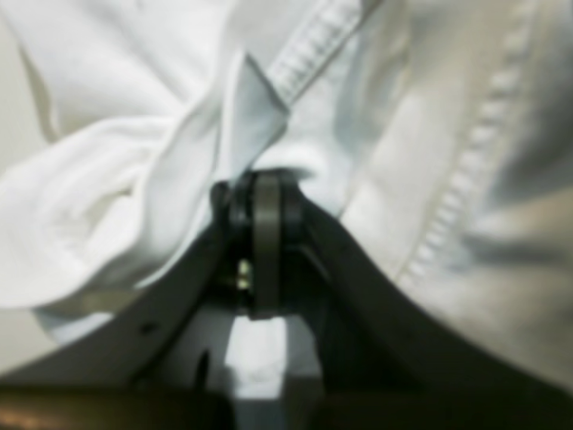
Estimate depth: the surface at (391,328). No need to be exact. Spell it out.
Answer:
eight centimetres
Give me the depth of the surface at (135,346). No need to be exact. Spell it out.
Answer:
seven centimetres
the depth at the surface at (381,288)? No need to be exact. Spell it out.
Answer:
nine centimetres
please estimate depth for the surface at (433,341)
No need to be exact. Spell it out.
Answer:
seven centimetres
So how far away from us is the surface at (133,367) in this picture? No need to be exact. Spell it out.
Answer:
six centimetres
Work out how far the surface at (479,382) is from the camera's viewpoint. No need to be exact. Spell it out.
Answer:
seven centimetres
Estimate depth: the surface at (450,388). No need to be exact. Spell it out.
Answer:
six centimetres
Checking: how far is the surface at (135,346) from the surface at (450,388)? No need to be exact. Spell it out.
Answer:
seven centimetres
